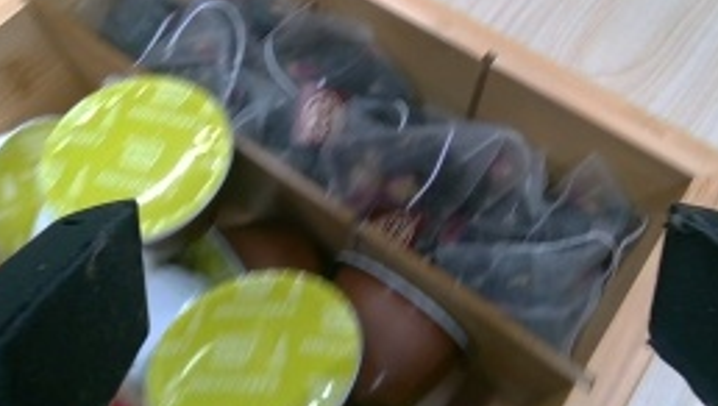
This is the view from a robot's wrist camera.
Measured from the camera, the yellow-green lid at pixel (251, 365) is 5.7 inches away.
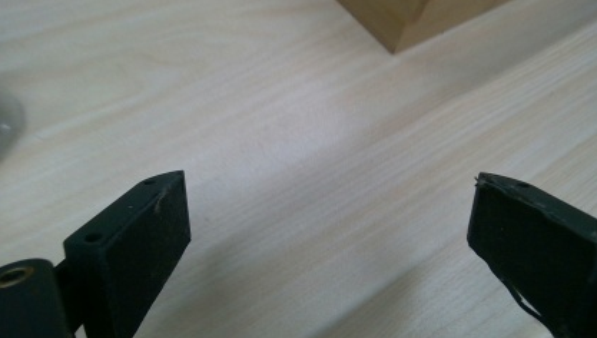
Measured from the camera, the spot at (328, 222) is 4.7 inches away.
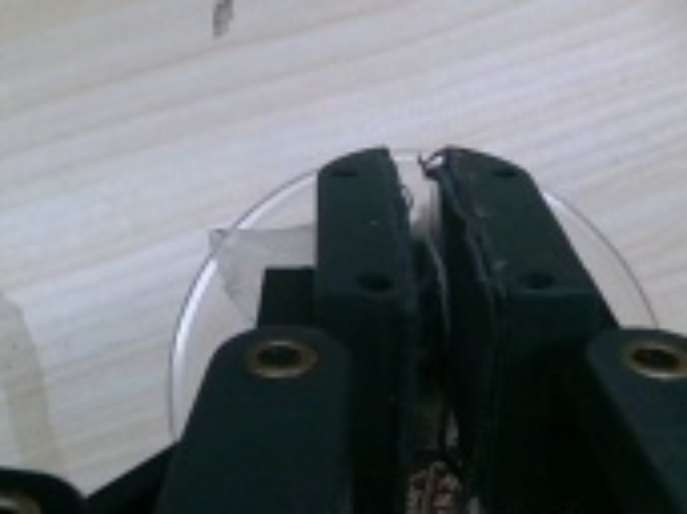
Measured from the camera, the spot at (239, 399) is 2.7 inches away.
